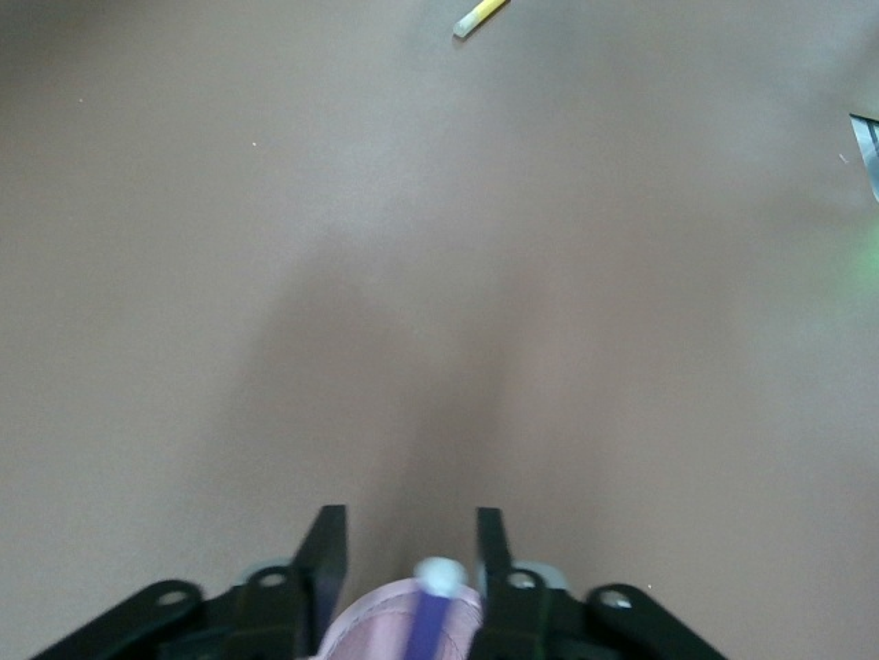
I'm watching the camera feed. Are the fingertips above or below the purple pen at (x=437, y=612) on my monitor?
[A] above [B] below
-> A
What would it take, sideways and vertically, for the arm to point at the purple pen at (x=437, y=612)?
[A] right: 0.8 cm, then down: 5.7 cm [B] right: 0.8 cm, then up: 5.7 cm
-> A
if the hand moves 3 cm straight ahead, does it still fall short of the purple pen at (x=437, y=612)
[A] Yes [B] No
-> A
